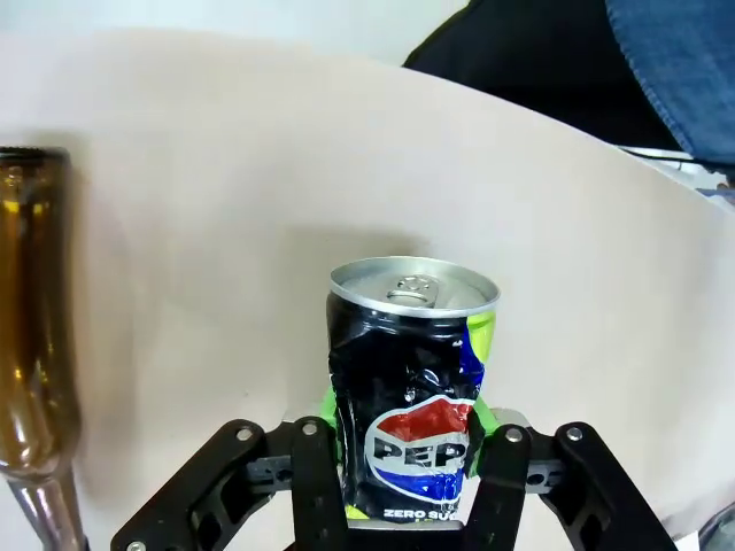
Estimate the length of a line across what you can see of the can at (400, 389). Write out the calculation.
Physical size ≈ 4.4 cm
Opposite edges: (333, 389), (479, 389)
Size in pixels = 479 - 333 = 146 px
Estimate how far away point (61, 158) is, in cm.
12.1
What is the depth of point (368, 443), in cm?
11.9
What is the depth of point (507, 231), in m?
0.169
